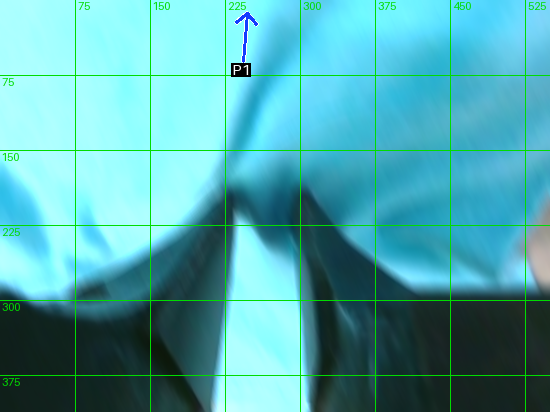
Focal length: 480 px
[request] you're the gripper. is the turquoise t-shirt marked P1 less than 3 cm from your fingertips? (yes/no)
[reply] no
